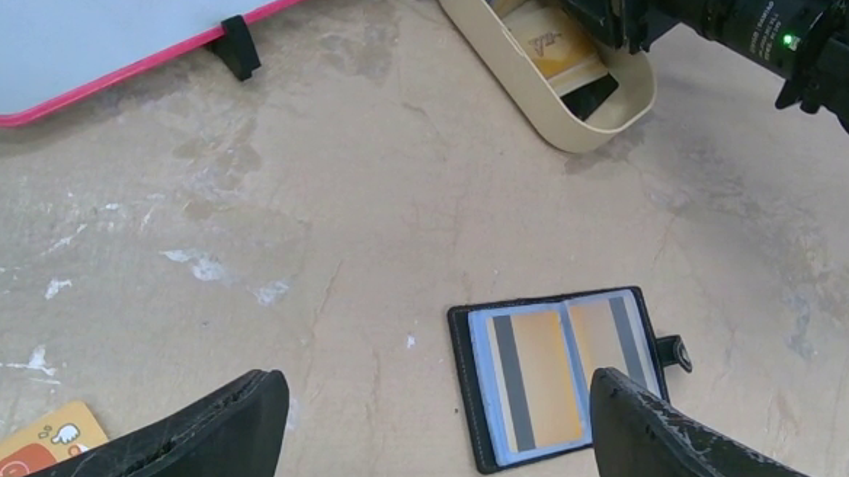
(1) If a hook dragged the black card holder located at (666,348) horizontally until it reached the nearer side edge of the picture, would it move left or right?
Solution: right
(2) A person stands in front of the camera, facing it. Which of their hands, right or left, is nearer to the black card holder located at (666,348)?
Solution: left
